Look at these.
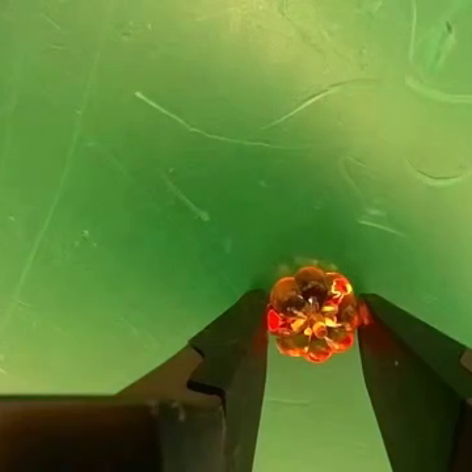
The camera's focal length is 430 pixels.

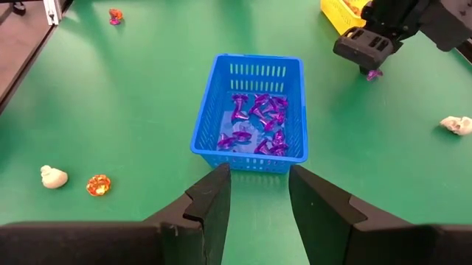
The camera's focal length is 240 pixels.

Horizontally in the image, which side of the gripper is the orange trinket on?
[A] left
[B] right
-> A
